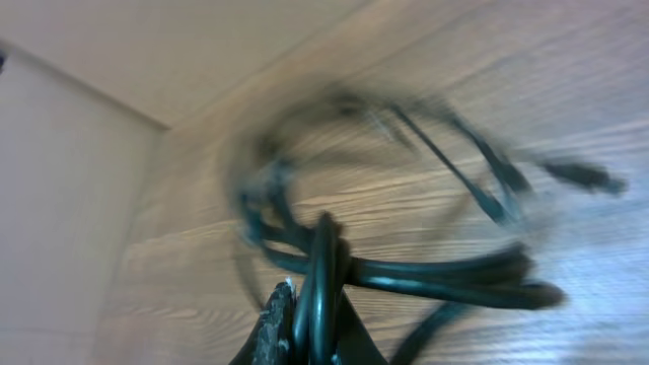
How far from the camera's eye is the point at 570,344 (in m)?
0.25

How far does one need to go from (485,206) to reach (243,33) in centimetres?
60.5

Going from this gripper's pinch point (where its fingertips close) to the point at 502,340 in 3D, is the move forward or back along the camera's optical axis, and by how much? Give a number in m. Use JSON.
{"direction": "forward", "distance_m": 0.186}

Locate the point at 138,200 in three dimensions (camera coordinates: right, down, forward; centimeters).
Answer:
(-56.2, 5.9, 100.3)

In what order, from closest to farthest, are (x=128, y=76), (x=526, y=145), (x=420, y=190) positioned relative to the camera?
(x=526, y=145) < (x=420, y=190) < (x=128, y=76)

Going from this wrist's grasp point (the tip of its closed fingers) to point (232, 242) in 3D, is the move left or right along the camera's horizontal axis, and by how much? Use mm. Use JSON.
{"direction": "left", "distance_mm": 161}

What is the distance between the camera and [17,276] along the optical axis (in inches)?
30.11

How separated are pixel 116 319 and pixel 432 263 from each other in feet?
2.64

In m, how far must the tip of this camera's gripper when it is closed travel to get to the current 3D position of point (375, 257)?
0.31

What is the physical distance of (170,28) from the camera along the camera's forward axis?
27.90 inches

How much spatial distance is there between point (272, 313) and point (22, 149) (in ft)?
3.48

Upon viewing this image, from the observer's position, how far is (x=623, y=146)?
277 millimetres

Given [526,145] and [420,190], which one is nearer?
[526,145]

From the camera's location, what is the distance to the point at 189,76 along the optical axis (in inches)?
33.02

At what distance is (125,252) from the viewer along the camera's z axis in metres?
0.92

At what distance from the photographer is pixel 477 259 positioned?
319 mm

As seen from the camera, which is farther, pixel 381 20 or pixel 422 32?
pixel 381 20

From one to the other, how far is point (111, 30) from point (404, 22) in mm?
645

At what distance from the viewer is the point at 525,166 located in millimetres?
322

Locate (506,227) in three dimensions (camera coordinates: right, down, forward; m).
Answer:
(0.176, 0.045, 0.312)

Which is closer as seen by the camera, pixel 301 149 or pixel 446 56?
pixel 446 56

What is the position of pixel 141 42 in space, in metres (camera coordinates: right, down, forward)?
(-0.416, -0.320, 0.752)

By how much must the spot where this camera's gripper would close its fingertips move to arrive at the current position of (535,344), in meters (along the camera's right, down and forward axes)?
(0.175, 0.099, 0.171)

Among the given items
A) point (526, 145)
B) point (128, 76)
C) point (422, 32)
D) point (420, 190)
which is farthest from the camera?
point (128, 76)

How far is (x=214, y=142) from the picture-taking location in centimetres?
80.5

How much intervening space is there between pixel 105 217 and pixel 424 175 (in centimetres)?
92.2

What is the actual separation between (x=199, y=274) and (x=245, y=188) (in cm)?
18.8
